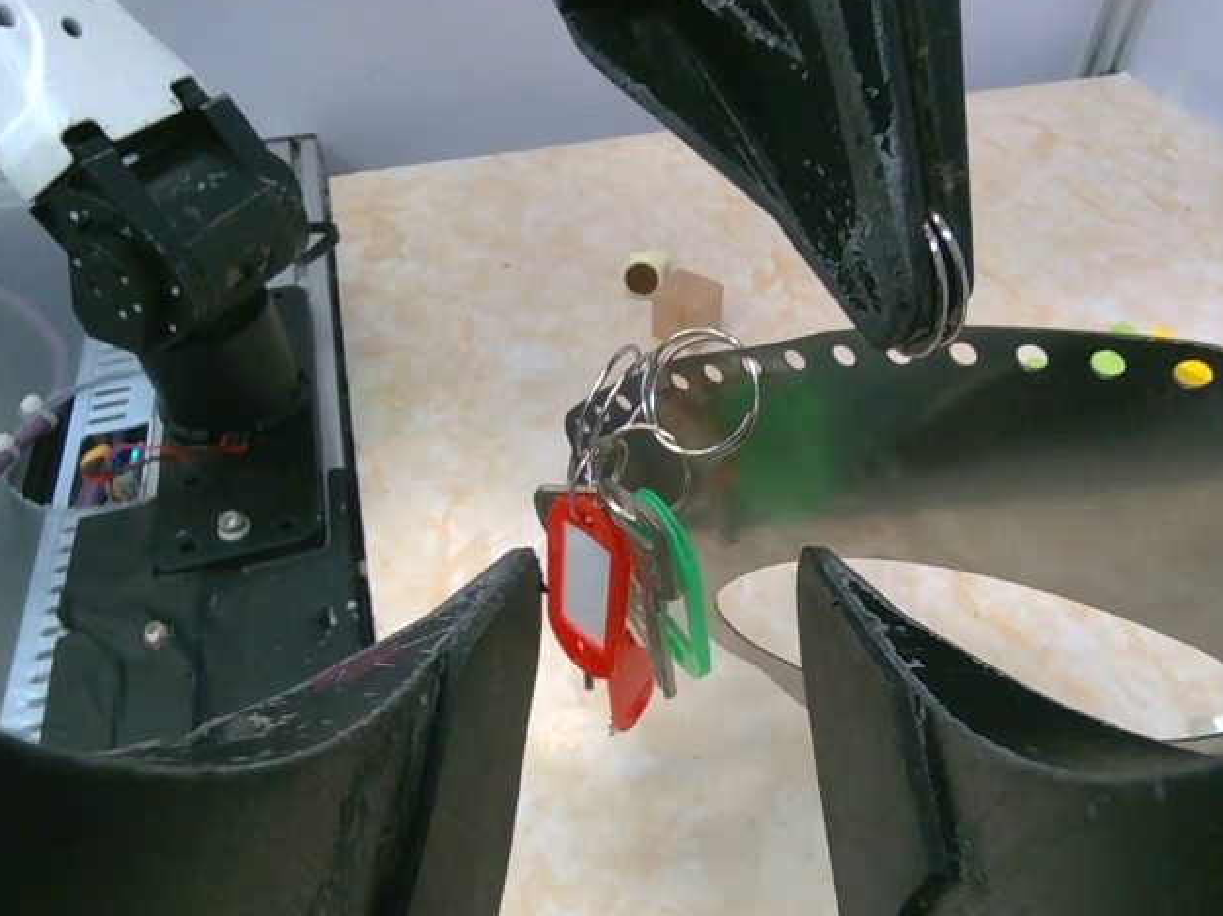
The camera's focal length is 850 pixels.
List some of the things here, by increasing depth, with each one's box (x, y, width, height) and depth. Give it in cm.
1. metal key ring: [896, 211, 73, 147], 10.7 cm
2. wooden block: [652, 268, 72, 73], 46.3 cm

